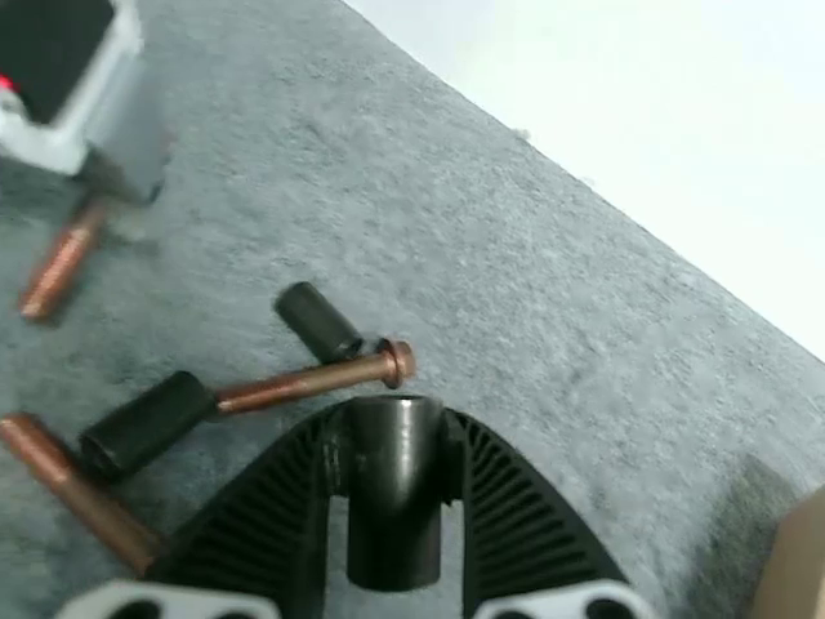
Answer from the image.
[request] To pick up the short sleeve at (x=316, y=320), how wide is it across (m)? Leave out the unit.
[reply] 0.018
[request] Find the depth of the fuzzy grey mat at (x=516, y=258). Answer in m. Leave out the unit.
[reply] 0.330
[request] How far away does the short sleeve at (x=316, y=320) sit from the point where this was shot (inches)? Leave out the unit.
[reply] 8.7
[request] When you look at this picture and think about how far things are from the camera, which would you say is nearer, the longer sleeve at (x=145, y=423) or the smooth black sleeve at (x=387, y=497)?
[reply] smooth black sleeve
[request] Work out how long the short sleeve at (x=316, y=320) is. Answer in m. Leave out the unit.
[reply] 0.037
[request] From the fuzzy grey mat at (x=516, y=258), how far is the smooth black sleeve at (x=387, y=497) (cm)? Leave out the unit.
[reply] 23.3
